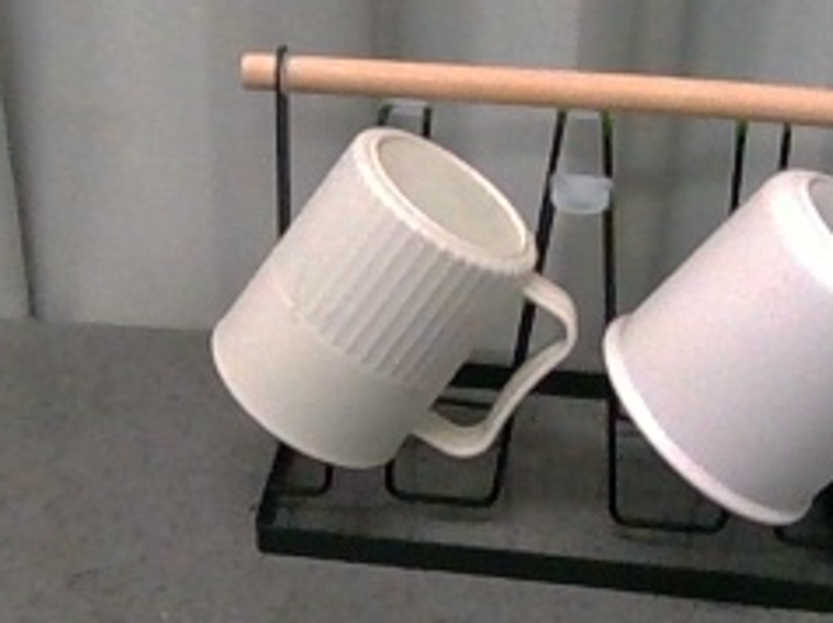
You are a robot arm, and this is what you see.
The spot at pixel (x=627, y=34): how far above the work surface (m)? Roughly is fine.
about 0.15 meters
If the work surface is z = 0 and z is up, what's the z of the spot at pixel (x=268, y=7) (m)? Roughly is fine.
about 0.16 meters
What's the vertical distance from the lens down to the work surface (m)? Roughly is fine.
about 0.35 meters
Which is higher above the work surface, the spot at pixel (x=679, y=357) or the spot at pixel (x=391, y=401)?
the spot at pixel (x=679, y=357)
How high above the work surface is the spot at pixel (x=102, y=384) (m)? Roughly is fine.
about 0.00 meters
